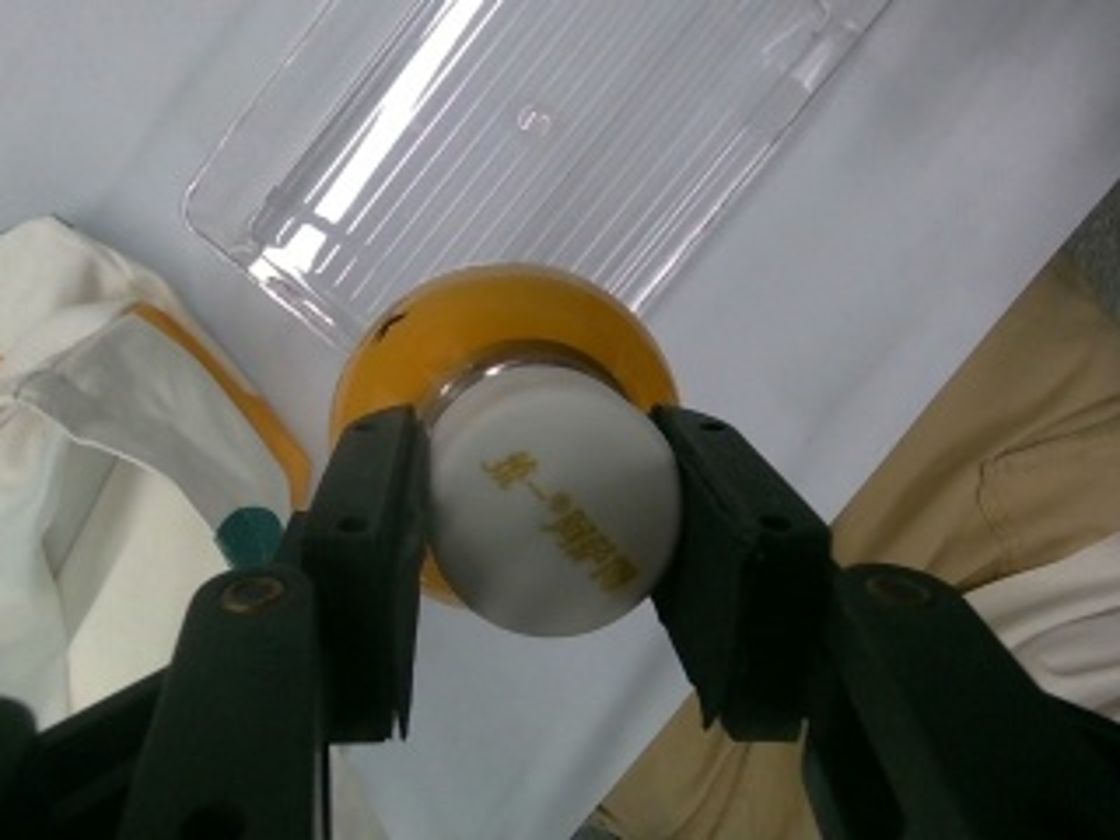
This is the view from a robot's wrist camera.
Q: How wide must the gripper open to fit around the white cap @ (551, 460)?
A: About 2.9 cm across.
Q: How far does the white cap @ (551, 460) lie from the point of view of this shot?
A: Around 8.9 cm.
